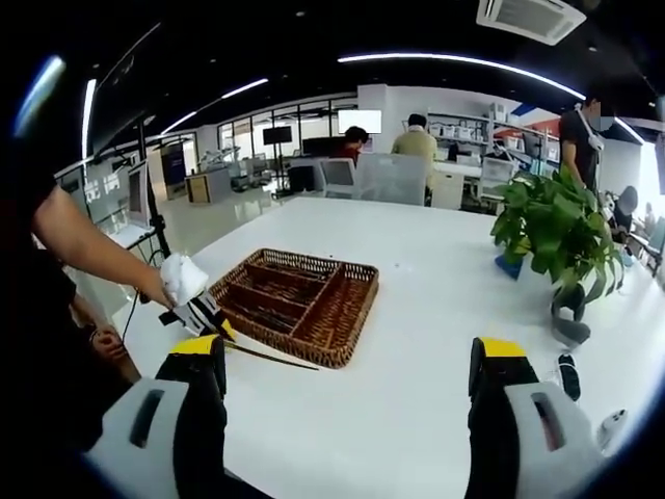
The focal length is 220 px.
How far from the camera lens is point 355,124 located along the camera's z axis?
9.296ft

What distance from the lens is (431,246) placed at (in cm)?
70.0

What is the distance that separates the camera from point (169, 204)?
488.8 cm

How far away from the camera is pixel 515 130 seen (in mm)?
3345

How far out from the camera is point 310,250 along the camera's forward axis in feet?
2.306

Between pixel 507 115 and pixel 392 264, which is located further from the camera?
pixel 507 115

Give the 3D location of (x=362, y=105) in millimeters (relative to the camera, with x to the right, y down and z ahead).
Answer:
(421, -3335, 4554)

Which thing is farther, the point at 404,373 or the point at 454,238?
the point at 454,238

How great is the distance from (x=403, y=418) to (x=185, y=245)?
132.20 inches

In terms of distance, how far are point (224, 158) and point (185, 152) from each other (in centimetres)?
193.0

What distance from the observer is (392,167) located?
1227 mm

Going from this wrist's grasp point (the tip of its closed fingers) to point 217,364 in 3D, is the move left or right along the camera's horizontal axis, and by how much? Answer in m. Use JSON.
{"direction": "left", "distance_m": 0.070}

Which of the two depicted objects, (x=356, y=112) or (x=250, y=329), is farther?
(x=356, y=112)

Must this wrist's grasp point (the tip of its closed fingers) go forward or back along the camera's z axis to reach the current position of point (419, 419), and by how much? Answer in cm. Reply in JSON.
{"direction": "forward", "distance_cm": 9.6}

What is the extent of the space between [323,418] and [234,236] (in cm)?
77.3

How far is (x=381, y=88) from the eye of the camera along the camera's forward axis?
4184mm

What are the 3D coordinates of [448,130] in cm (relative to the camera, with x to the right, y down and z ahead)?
(227.8, -247.7, 397.4)

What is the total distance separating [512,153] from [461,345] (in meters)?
5.066

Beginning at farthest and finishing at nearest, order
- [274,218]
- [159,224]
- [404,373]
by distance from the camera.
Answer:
[274,218]
[159,224]
[404,373]

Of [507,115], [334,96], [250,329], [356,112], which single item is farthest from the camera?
[334,96]

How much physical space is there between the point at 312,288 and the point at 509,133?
5443 millimetres

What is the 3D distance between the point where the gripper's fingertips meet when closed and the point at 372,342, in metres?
0.287

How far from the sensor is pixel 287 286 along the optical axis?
518 millimetres

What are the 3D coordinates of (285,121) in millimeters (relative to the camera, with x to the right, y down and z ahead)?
(-1674, -3434, 5328)

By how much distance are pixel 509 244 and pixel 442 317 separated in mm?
252

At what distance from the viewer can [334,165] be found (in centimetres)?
203.4

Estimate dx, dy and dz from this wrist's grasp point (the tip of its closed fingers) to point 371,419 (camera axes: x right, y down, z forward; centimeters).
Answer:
(2.6, 19.4, 10.6)
